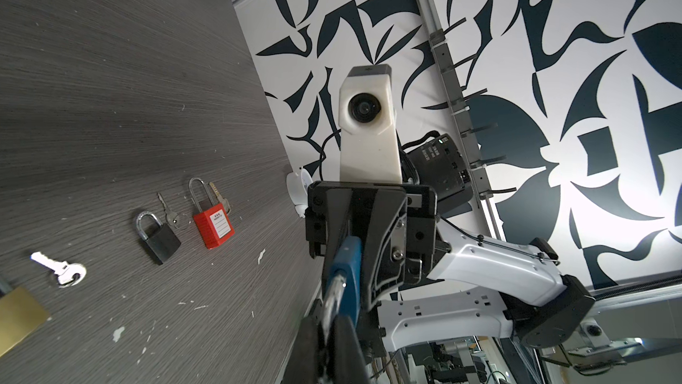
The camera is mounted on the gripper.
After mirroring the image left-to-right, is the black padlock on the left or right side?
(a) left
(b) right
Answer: b
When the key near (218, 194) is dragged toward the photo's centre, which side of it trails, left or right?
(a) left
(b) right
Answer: a
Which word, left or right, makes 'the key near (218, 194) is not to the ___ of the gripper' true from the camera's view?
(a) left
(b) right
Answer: b
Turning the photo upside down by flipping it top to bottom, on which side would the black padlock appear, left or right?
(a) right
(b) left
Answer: b
